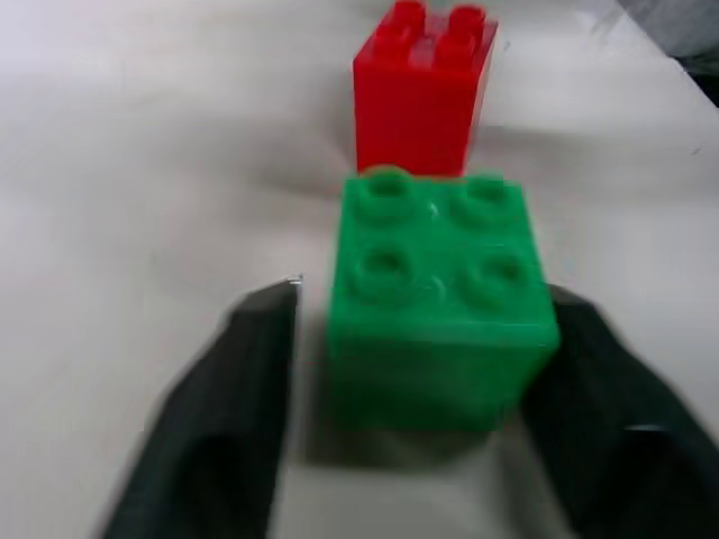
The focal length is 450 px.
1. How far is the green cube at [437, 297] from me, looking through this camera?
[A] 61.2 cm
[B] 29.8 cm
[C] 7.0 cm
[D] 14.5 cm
C
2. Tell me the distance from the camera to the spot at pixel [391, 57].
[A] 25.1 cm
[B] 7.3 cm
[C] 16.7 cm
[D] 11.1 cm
D
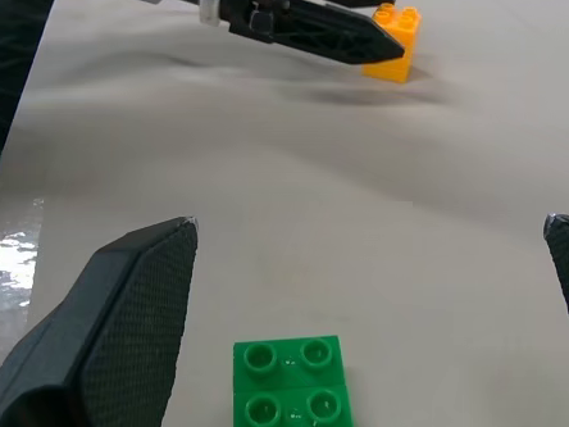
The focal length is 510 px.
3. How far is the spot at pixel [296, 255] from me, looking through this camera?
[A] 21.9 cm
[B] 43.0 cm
A
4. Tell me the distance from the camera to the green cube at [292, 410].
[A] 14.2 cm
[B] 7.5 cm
A
